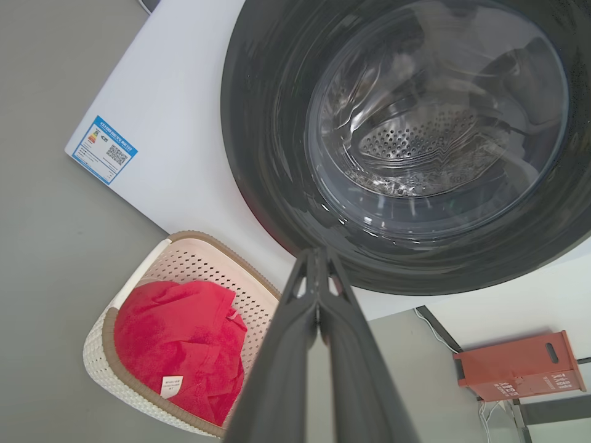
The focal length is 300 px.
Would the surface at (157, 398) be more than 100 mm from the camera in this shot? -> Yes
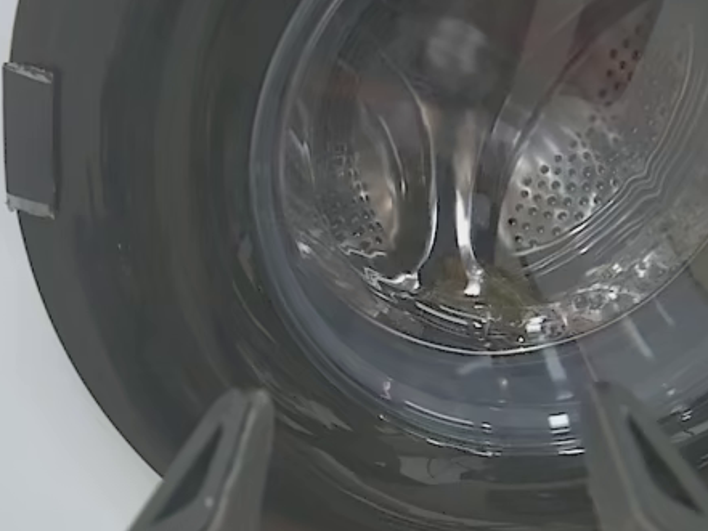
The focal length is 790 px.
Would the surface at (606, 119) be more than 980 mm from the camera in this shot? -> No
